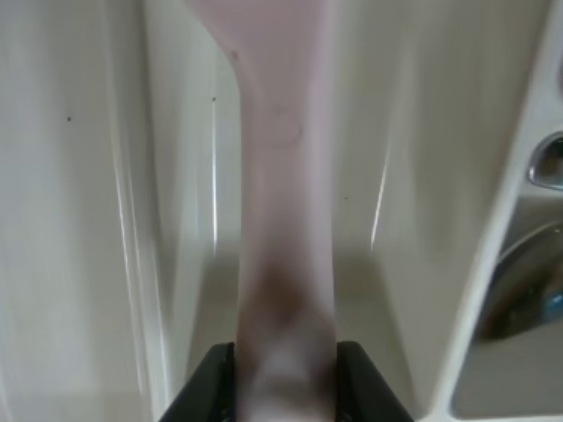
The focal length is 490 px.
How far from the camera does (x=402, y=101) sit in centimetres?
14.2

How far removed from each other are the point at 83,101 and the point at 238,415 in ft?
0.318

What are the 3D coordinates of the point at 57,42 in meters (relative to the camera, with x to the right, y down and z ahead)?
(-0.060, -0.046, 0.131)

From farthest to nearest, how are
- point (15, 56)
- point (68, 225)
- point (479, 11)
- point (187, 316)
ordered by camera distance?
1. point (187, 316)
2. point (68, 225)
3. point (15, 56)
4. point (479, 11)

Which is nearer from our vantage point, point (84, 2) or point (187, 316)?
point (84, 2)

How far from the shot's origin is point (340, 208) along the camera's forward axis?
0.161m

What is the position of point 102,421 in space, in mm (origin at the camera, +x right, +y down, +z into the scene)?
(-74, 87, 203)

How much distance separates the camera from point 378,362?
158 millimetres

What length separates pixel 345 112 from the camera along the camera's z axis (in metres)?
0.145

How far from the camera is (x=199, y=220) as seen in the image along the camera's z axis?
16.0 centimetres

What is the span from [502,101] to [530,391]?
10.4 centimetres

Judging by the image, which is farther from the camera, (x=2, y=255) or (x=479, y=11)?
(x=2, y=255)

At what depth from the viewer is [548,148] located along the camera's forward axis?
0.156m

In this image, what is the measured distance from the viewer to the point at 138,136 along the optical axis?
14.5 centimetres

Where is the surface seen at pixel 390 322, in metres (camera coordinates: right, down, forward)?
(0.036, 0.037, 0.163)

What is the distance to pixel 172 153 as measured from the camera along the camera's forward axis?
14.8cm

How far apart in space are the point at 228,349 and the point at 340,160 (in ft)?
0.265

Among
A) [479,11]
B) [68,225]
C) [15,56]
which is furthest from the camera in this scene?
[68,225]

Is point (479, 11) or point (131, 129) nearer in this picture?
point (479, 11)

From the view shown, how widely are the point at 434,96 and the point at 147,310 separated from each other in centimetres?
12.1

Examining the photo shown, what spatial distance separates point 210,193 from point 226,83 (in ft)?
0.119

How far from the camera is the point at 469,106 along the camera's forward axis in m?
0.116

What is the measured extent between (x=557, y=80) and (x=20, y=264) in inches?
6.49
